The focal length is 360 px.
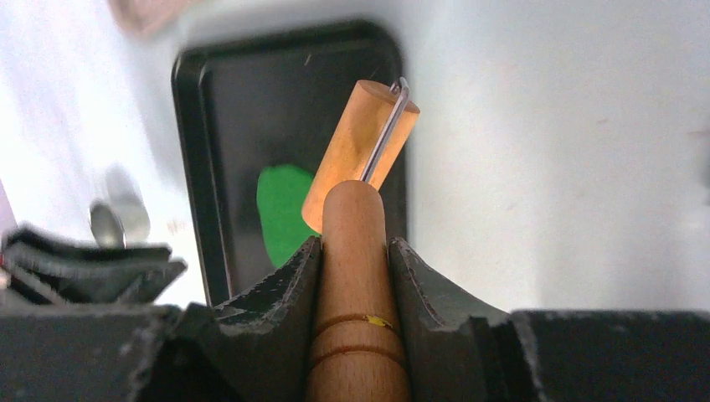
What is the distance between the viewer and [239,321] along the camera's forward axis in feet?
0.23

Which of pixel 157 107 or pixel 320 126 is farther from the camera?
pixel 157 107

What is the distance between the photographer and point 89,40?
1.397ft

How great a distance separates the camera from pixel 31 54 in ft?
1.57

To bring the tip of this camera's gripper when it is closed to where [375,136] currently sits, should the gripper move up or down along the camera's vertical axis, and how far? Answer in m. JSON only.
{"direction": "up", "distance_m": 0.052}

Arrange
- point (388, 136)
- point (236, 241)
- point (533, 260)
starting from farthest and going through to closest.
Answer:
point (236, 241)
point (533, 260)
point (388, 136)

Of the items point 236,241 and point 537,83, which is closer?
point 537,83

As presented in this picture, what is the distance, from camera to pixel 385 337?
9.7 centimetres

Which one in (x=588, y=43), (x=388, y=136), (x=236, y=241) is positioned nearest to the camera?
(x=388, y=136)

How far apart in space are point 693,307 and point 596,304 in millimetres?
56

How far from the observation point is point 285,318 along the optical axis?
0.08 m

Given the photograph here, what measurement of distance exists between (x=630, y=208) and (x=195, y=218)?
0.40 m

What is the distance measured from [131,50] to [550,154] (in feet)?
1.45

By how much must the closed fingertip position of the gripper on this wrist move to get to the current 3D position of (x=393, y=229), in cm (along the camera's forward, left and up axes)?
(17.3, -3.2, -0.7)

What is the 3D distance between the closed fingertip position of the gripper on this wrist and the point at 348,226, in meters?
0.02

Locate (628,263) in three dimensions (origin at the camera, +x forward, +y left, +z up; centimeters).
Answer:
(25.3, -19.2, -4.4)

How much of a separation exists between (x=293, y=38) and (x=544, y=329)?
313 millimetres

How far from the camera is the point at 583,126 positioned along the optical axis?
24.5 centimetres

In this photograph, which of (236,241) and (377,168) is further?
(236,241)

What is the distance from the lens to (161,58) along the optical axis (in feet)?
1.27

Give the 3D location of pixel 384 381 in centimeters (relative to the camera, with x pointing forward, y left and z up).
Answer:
(8.6, -0.6, -4.3)

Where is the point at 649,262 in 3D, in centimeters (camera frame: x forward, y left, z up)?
(24.8, -20.2, -4.2)

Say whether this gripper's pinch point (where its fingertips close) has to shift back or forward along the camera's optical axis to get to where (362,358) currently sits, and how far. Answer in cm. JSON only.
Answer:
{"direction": "back", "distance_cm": 6.0}

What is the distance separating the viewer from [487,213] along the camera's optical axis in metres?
0.28

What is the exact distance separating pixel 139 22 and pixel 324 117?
0.792ft

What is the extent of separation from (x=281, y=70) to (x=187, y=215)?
214 mm

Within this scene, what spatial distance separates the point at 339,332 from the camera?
0.10m
